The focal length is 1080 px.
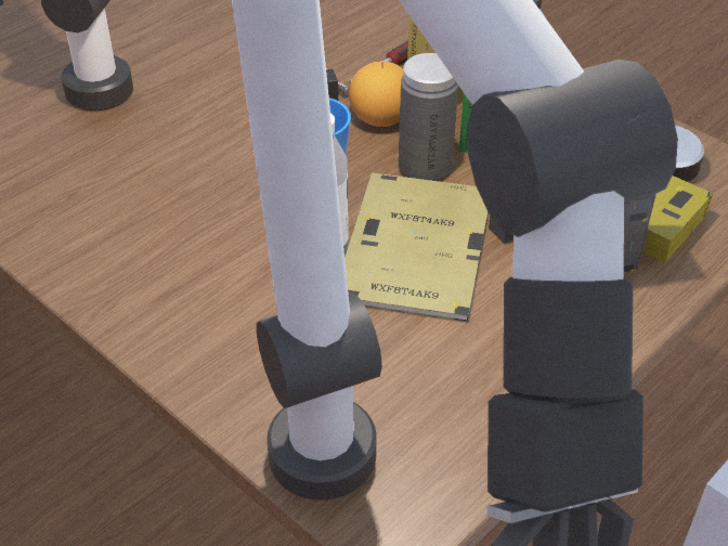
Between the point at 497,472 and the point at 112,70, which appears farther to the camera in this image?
the point at 112,70

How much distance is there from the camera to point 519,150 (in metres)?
0.539

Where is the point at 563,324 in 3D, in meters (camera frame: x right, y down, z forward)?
(0.102, 0.026, 0.548)

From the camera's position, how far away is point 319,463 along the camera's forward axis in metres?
0.960

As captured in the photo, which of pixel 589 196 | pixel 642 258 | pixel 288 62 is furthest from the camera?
pixel 642 258

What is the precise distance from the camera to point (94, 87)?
1.381 m

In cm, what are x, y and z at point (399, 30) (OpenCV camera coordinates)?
(5.1, -34.7, 154.5)

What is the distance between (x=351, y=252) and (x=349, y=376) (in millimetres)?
331

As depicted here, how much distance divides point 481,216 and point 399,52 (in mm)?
338

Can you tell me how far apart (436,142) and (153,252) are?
13.70 inches

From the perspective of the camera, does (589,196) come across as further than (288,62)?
No

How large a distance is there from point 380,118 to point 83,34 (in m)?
0.384

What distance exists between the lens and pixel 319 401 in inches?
35.62

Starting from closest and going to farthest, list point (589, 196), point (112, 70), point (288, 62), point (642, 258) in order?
point (589, 196) → point (288, 62) → point (642, 258) → point (112, 70)

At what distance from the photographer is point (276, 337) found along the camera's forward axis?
863mm

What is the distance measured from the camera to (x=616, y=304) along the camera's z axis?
55.3cm

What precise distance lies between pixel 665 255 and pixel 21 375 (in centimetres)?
140.2

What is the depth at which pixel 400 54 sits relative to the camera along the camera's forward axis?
1467mm

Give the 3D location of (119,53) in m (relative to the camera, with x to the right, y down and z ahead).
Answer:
(-0.340, -0.305, 1.501)

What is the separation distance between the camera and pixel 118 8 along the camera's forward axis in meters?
1.588

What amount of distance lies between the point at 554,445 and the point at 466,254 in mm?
658

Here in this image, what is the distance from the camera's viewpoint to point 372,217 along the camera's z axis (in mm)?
1238
